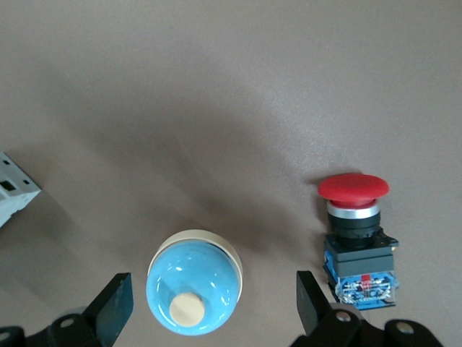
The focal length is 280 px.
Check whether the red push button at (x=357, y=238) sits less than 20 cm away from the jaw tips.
Yes.
